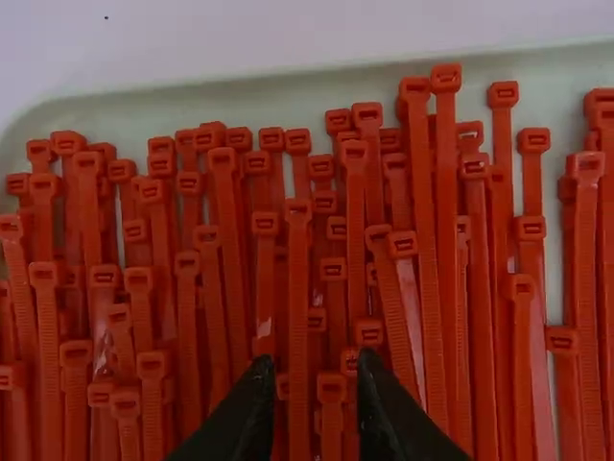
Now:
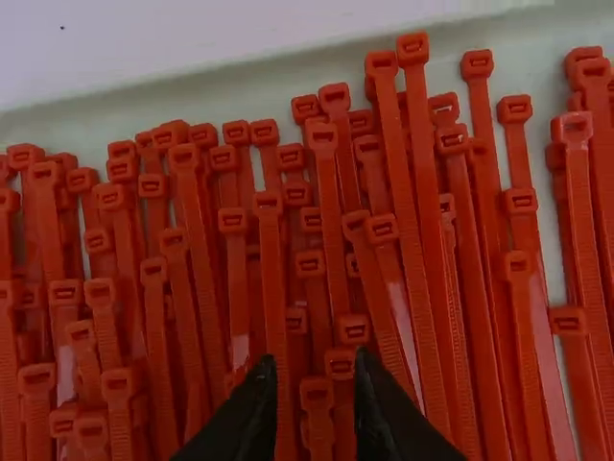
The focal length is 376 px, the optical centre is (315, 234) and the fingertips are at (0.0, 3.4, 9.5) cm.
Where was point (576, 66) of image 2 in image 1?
[595, 107]
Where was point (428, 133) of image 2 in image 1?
[453, 158]
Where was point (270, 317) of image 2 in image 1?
[293, 316]
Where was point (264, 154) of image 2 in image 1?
[296, 161]
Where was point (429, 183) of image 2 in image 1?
[449, 205]
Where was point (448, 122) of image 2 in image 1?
[472, 148]
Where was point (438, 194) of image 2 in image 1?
[457, 215]
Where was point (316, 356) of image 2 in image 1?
[333, 353]
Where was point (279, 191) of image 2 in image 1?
[309, 199]
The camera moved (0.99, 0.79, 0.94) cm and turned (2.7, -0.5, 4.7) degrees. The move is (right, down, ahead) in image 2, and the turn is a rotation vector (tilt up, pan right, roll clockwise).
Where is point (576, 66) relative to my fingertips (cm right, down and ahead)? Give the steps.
Match in image 1: (595, 107)
Lens distortion: small
Without the rotation = (595, 107) rotated by (-2.7, 0.5, -4.7) degrees = (585, 103)
Disparity in y = 103 - 66 = 37 px
Pixels from centre = 103 - 234 = -131 px
Depth = (focal length * move down - pixels from centre * move ahead) / disparity = (376 * 0.79 - (-131) * 0.94) / 37 = (297.04 - (-123.14)) / 37 = 420.18 / 37 = 11.4 cm
Right of the camera = (x - centre x) * depth / focal length = (576 - 315) * 11.4 / 376 = 7.9 cm
Down from the camera = (y - centre y) * depth / focal length = (66 - 234) * 11.4 / 376 = -5.1 cm
Offset = (right, down, depth) - fingertips = (7.9, -5.1, 11.4) - (0.0, 3.4, 9.5) = (7.9, -8.5, 1.9) cm
Would closing now pinch that exact spot? no
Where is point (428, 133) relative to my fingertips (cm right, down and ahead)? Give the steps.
Match in image 1: (453, 158)
Lens distortion: small
Without the rotation = (453, 158) rotated by (-2.7, 0.5, -4.7) degrees = (450, 165)
Disparity in y = 165 - 133 = 32 px
Pixels from centre = 165 - 234 = -69 px
Depth = (focal length * move down - pixels from centre * move ahead) / disparity = (376 * 0.79 - (-69) * 0.94) / 32 = (297.04 - (-64.86)) / 32 = 361.9 / 32 = 11.3 cm
Right of the camera = (x - centre x) * depth / focal length = (428 - 315) * 11.3 / 376 = 3.4 cm
Down from the camera = (y - centre y) * depth / focal length = (133 - 234) * 11.3 / 376 = -3.0 cm
Offset = (right, down, depth) - fingertips = (3.4, -3.0, 11.3) - (0.0, 3.4, 9.5) = (3.4, -6.4, 1.8) cm
Would closing now pinch that exact spot? no
